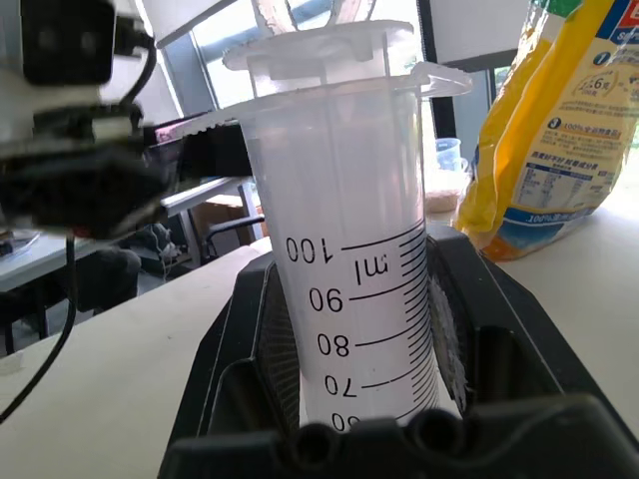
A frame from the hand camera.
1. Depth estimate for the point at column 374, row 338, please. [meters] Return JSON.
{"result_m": 0.076}
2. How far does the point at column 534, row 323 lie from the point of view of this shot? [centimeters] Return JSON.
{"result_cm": 6.2}
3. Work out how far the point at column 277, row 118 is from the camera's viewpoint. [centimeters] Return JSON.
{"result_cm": 6.8}
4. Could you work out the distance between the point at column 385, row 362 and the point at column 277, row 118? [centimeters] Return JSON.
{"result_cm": 5.1}
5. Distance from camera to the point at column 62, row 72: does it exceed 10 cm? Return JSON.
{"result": true}
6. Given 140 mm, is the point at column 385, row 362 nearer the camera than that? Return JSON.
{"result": true}
